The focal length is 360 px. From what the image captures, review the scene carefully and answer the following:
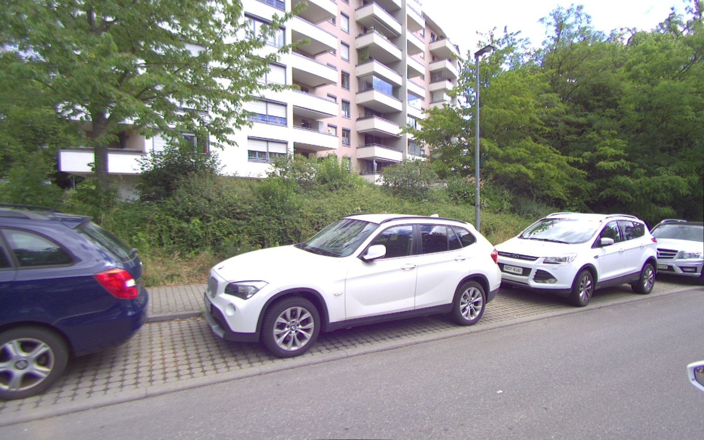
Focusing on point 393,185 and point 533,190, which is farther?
point 533,190

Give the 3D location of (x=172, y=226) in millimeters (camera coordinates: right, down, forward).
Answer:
(-3825, 84, 7562)

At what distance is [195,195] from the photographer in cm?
801

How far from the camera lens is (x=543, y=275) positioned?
6.56 meters

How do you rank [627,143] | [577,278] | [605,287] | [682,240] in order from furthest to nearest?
1. [627,143]
2. [682,240]
3. [605,287]
4. [577,278]

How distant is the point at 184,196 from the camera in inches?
311

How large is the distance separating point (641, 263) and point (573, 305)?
2.80 metres

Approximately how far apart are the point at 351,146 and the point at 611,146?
24.8 metres

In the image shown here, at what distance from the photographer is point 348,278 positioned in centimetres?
425

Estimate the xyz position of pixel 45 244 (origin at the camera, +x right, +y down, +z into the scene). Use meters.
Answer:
(-2.66, 0.18, 3.11)

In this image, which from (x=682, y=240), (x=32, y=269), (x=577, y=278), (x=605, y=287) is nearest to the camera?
(x=32, y=269)

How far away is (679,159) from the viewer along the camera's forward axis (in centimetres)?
1658

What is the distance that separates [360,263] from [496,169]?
1147cm

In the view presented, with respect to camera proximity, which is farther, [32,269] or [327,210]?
[327,210]

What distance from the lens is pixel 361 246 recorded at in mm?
4448

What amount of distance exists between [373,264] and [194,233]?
492 centimetres

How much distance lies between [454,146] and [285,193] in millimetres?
9709

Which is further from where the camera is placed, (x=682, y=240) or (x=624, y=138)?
(x=624, y=138)

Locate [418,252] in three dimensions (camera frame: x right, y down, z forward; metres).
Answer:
(0.87, 0.39, 4.94)

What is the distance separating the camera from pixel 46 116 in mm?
6407

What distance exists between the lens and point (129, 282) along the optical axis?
3488 mm

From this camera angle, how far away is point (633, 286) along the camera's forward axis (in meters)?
8.09

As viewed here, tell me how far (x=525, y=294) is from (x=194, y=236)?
704cm
